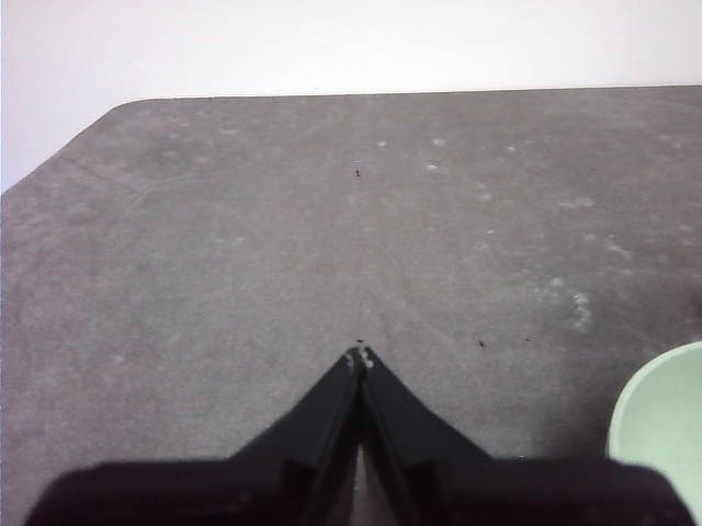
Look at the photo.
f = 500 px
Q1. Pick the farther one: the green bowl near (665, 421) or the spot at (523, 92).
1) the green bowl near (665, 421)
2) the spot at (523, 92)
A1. 2

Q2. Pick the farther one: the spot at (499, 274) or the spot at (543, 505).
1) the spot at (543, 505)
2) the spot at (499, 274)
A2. 2

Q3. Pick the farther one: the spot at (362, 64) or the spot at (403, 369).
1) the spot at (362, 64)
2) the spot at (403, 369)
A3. 1

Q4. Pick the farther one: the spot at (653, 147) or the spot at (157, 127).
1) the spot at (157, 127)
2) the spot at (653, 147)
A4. 1

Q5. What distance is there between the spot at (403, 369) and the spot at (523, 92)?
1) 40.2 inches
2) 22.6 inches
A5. 2

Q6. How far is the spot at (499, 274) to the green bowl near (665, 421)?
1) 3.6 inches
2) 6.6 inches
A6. 2

